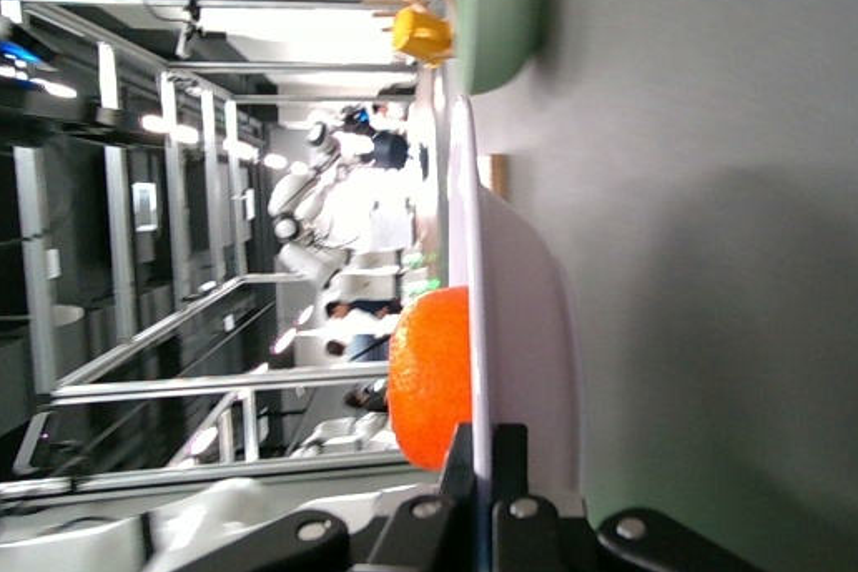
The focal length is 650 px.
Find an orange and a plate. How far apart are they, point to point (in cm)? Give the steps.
Orange: pixel (431, 376), depth ≈ 19.8 cm
Plate: pixel (526, 291), depth ≈ 18.5 cm
Difference in the image plane ≈ 4.0 cm
Depth difference = 19.8 − 18.5 = 1.3 cm
Total distance = √(difference in the image plane² + depth difference²) = √(4.0² + 1.3²) = 4.2 cm
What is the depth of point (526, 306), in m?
0.182
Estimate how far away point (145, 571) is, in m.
0.698
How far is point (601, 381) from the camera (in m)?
0.350
